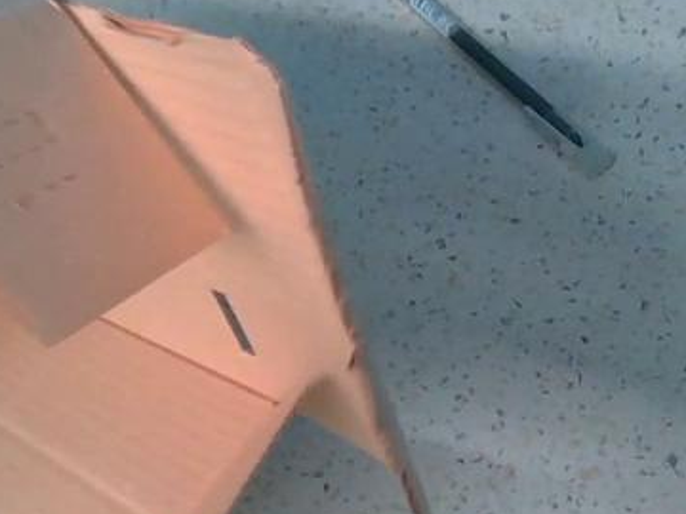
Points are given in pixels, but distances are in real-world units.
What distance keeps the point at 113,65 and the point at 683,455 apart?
0.619 feet

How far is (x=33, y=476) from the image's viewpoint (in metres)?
0.199

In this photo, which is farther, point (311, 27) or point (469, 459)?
point (311, 27)

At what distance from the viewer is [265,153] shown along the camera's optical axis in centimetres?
10.8

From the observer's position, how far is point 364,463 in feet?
0.816

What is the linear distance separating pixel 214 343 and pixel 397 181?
13.2 centimetres

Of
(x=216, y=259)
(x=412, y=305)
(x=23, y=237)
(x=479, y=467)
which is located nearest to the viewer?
(x=23, y=237)

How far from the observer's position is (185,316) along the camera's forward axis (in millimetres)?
185

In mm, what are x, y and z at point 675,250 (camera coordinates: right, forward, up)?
(113, 244, 3)

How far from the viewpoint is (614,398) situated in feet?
0.751

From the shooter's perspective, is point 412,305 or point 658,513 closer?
point 658,513

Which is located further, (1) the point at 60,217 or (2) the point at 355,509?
(2) the point at 355,509

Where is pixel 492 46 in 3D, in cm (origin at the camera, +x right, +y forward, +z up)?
(6.2, 30.8, 8.5)

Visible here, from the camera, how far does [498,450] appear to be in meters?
0.235

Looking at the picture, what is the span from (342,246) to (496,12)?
4.71 inches

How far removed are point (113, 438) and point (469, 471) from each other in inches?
4.29

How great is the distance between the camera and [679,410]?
22.0 cm

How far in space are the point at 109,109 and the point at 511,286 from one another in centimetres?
16.9

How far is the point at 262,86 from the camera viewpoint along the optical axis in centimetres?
9.8

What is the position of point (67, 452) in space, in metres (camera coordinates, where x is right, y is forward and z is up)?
(-0.070, 0.199, -0.051)

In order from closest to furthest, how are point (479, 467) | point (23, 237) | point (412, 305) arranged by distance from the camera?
point (23, 237), point (479, 467), point (412, 305)

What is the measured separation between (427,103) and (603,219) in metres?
0.089

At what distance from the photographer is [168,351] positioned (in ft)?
0.676
